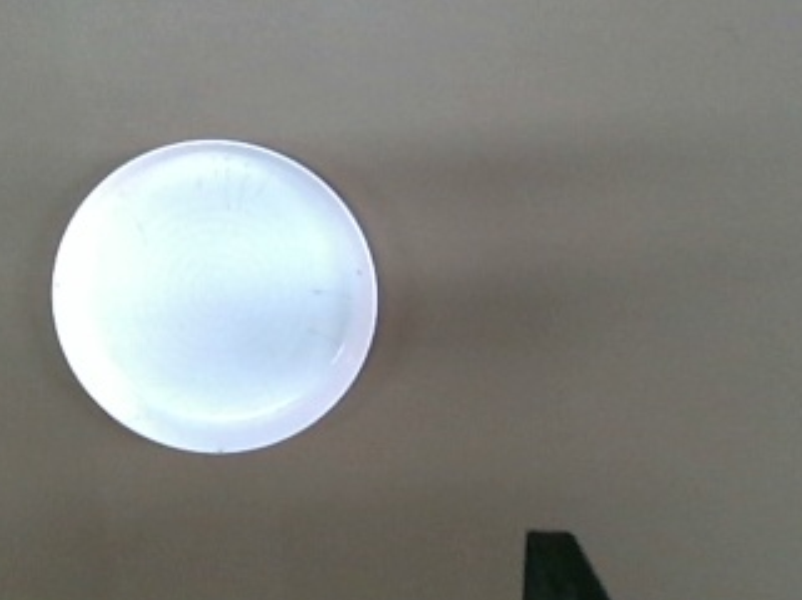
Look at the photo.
Operator: Give your best guess for how wide the pale plate @ column 216, row 296 is. Round it.
Robot: My estimate is 19 centimetres.
